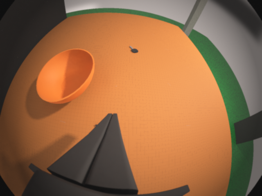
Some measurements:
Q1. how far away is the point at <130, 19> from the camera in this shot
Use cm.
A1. approximately 47.2 centimeters

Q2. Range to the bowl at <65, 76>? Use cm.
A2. approximately 21.3 centimeters

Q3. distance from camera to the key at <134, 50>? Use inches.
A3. approximately 11.7 inches

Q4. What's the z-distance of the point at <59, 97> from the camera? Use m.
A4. approximately 0.179 meters

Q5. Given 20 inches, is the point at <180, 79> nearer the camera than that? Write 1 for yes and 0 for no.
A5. 1

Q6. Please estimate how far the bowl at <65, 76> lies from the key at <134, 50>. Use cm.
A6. approximately 23.3 centimeters

